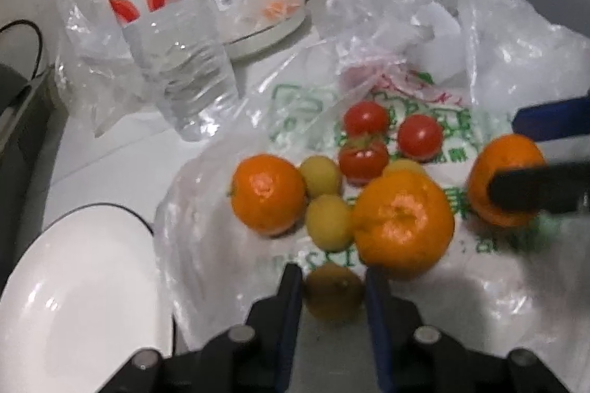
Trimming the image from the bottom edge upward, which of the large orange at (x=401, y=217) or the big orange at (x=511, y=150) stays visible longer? the big orange
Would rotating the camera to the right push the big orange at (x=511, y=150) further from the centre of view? no
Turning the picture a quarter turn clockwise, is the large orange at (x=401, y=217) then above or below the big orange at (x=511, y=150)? above
